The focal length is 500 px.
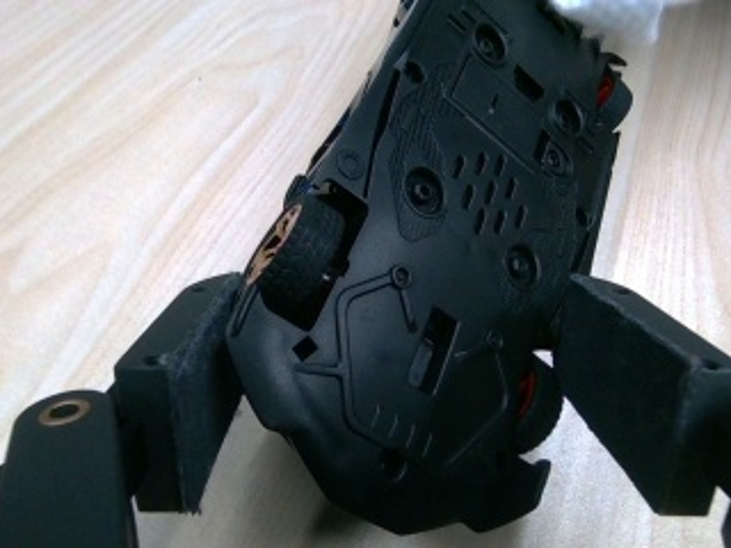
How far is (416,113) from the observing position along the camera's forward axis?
0.090 meters

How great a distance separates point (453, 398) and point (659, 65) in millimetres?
178

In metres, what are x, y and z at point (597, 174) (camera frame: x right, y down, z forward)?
(0.050, -0.021, 0.107)

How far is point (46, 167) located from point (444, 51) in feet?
0.425

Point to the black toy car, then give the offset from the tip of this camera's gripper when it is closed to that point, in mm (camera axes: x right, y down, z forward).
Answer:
(446,263), offset (6, -9, -27)

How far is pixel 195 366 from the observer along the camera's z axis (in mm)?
68

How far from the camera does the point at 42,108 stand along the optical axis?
0.167 metres

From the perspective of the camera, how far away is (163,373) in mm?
61

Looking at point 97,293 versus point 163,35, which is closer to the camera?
point 97,293

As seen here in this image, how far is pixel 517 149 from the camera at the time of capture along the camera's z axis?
0.098 metres

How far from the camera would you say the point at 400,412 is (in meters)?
0.078

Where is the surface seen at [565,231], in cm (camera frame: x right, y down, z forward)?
(4.0, -0.8, 9.9)

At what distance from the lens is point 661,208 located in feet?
0.507

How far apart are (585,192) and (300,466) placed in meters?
0.086

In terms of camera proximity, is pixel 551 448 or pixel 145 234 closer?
pixel 551 448

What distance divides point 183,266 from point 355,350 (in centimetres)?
7.9

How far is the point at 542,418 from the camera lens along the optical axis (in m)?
0.089

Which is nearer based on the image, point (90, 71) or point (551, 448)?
point (551, 448)
